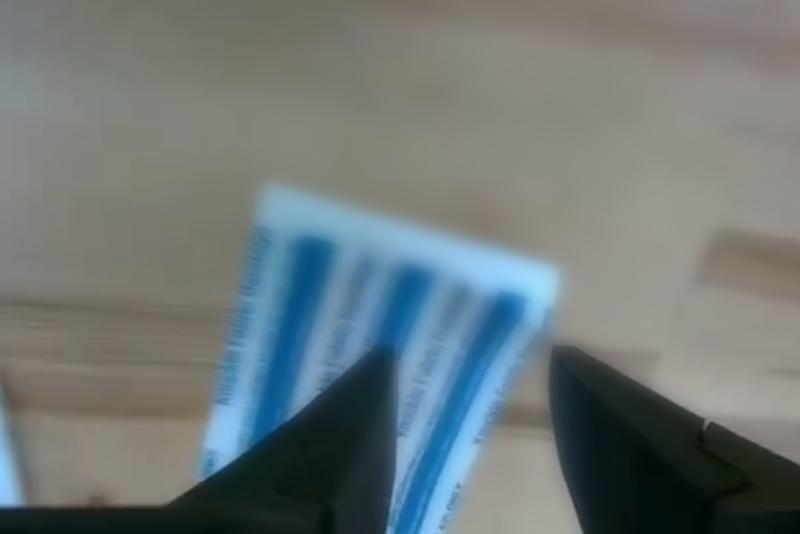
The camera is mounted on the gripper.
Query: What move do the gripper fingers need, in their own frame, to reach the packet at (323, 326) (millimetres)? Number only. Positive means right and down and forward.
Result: [-30, -7, +9]
